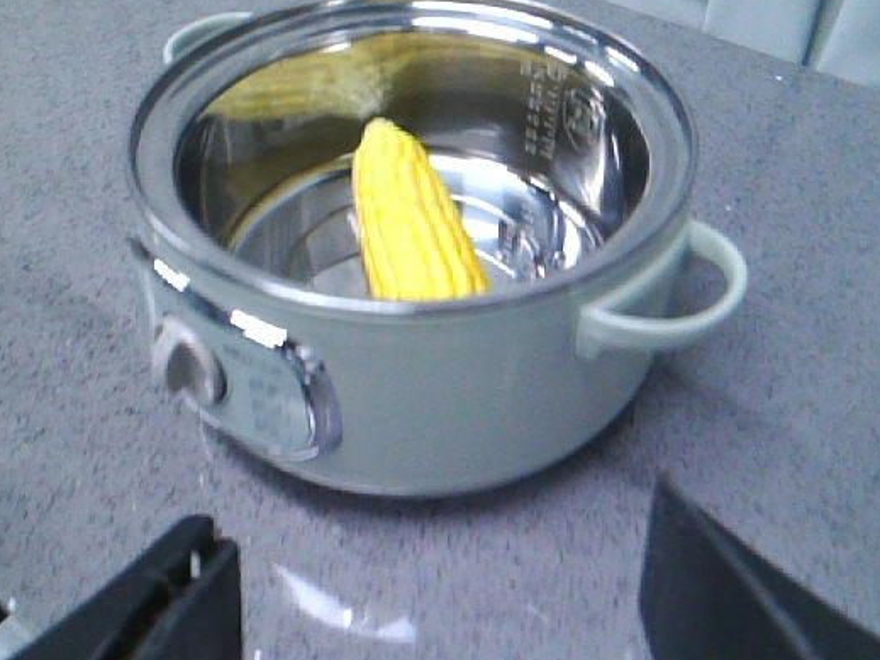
Robot, how far are your fingertips from the yellow corn at (412,214)?
A. 0.601m B. 1.314m C. 2.873m D. 0.275m
D. 0.275m
